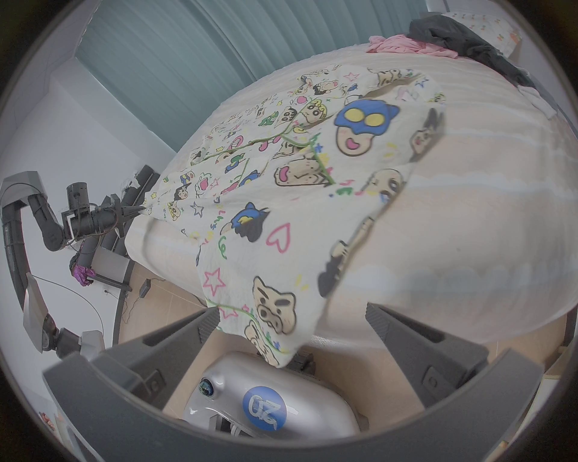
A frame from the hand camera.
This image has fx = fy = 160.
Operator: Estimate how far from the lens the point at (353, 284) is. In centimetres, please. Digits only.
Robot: 9.2
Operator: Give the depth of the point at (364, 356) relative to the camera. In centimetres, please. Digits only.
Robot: 37.1
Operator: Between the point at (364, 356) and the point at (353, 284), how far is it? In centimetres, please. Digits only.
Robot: 48.8
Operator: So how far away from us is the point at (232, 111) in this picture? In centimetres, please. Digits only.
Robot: 55.0
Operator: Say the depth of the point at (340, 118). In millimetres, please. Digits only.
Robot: 104
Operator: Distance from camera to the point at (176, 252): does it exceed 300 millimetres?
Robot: nope
